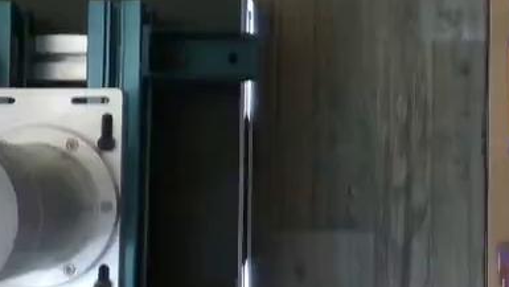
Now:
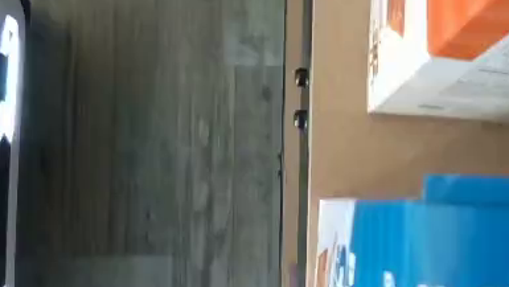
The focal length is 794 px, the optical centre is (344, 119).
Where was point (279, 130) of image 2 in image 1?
[480, 107]
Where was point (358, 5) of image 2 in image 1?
out of view
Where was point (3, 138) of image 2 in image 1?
[246, 116]
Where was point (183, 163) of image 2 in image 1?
[382, 139]
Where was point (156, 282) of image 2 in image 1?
[358, 257]
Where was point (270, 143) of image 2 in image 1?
[469, 120]
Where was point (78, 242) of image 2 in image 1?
[283, 216]
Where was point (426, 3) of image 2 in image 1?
out of view
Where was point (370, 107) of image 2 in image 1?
out of view
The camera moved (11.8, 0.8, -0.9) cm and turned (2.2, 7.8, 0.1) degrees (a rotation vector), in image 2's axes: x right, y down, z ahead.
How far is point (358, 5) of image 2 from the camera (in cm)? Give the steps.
Same point in image 1: out of view, so can't triangulate
Depth by eye ~ 33.5 cm
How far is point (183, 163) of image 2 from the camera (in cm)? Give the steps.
Same point in image 1: (382, 139)
Lens distortion: small
Corrected for the turn = (382, 139) rotated by (-2.2, -7.8, -0.1) degrees = (274, 170)
Parallax in x = 274 - 183 = 91 px
Pixels from centre = 274 - 344 = -70 px
Depth = (focal length * move right - pixels from centre * move ahead) / parallax = (794 * 11.8 - (-70) * (-0.9)) / 91 = (9369.2 - 63) / 91 = 9306.2 / 91 = 102.3 cm
